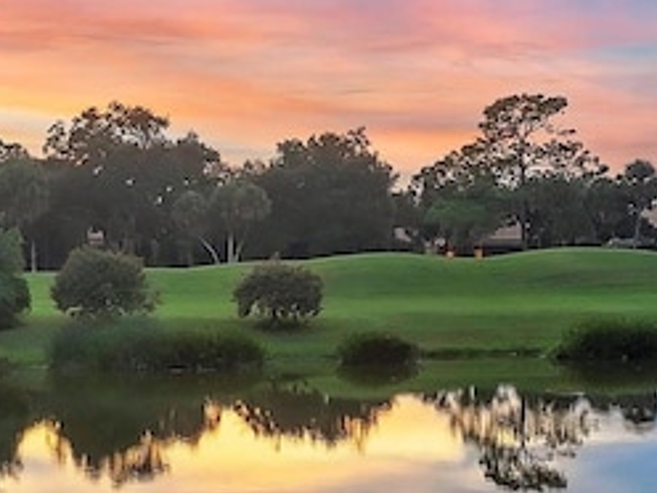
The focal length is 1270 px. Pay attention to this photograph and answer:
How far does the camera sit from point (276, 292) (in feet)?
132

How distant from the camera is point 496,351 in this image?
38225 mm

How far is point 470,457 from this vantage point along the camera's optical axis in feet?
64.8

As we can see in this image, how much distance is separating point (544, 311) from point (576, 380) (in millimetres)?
13725

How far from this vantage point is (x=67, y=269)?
39043 millimetres

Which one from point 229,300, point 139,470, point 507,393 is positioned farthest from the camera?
point 229,300

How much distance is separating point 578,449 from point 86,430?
897 cm

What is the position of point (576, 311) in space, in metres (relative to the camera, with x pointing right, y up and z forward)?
(8.88, -2.33, 45.06)

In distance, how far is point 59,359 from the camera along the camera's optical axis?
114 feet

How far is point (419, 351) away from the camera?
38352 millimetres

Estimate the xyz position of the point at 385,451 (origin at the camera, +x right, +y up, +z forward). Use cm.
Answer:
(93, -333, 2055)

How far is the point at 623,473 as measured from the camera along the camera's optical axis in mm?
17811

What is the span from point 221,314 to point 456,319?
8615 millimetres

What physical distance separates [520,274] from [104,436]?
41457mm

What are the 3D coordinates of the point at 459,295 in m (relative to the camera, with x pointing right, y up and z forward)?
(5.91, -2.21, 56.95)

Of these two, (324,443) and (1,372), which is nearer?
(324,443)

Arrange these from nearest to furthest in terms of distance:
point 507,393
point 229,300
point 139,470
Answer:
point 139,470 < point 507,393 < point 229,300

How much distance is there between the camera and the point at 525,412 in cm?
2543

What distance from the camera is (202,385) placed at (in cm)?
3113

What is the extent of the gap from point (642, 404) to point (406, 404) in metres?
5.02

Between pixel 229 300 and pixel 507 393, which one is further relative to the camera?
pixel 229 300

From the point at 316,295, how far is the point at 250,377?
8141 mm
